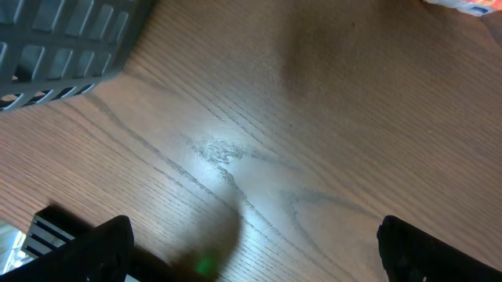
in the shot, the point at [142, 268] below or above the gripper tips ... Below.
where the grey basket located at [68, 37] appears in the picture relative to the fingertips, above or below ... Above.
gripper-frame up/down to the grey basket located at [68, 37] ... Up by 6 cm.
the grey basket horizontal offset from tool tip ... Left by 11 cm.
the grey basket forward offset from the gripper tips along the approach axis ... 10 cm.
